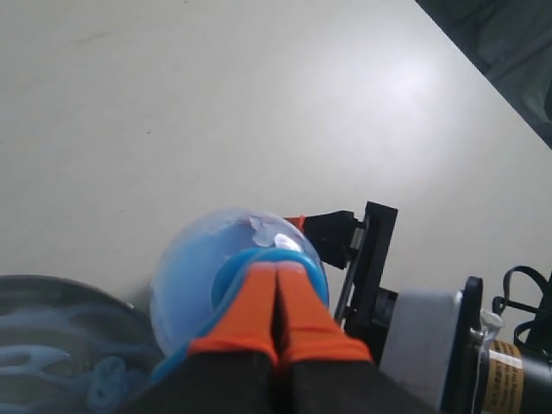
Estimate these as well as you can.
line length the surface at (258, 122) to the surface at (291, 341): 13.4 inches.
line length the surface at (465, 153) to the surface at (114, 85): 15.7 inches.
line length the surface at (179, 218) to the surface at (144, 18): 7.5 inches.
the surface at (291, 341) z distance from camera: 3.2 inches.
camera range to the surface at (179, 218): 13.8 inches.
